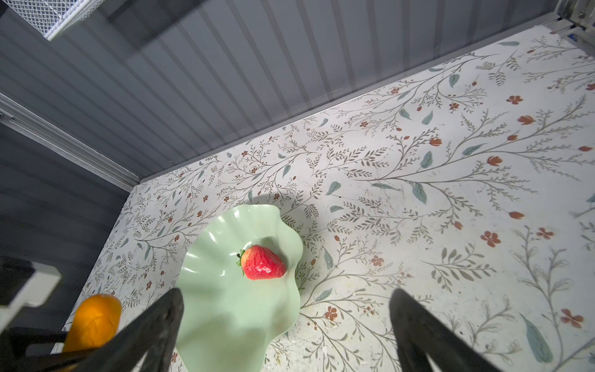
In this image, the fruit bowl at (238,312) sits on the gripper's left.
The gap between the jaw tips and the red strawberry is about 22 centimetres.
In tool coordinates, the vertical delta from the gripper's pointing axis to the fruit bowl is 24 centimetres down.
